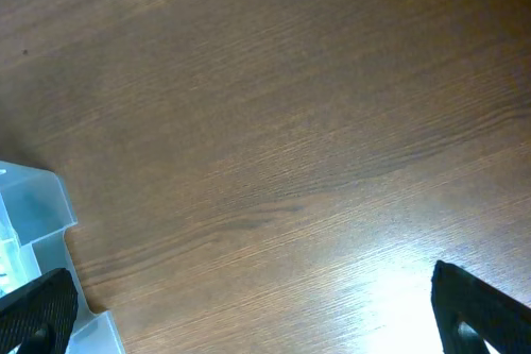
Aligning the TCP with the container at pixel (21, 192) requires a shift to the left.
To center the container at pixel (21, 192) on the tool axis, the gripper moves 19.0 centimetres to the left and 7.7 centimetres down.
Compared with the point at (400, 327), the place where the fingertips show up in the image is higher.
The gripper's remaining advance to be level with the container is 18.5 centimetres.
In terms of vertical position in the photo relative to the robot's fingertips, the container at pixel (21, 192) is further up.
